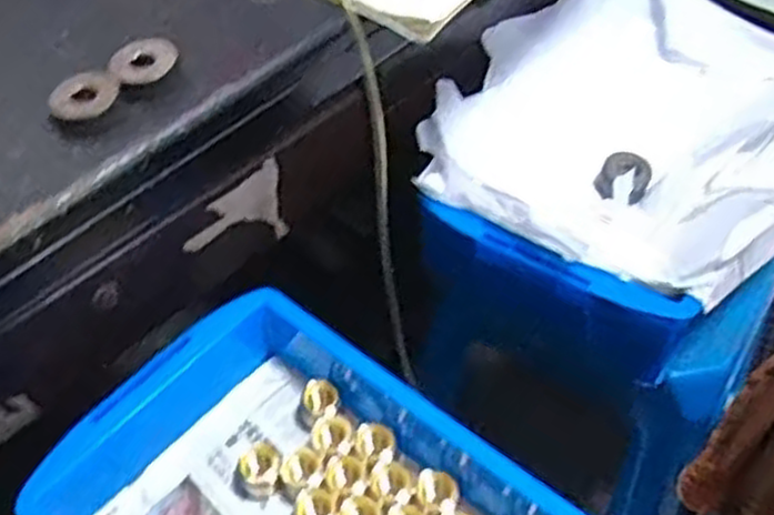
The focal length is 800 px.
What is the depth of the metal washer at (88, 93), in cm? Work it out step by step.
Edge pixels: (47, 105), (120, 87)
True span ~ 4.4 cm
Span in pixels = sqrt((120 - 47)**2 + (105 - 87)**2) = 75 px
Distance from the camera = focal length * true span / span in pixels = 800 * 4.4 / 75 = 46.9 cm
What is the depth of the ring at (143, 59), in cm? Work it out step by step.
Edge pixels: (108, 72), (178, 49)
True span ~ 4.4 cm
Span in pixels = sqrt((178 - 108)**2 + (72 - 49)**2) = 74 px
Distance from the camera = focal length * true span / span in pixels = 800 * 4.4 / 74 = 47.6 cm
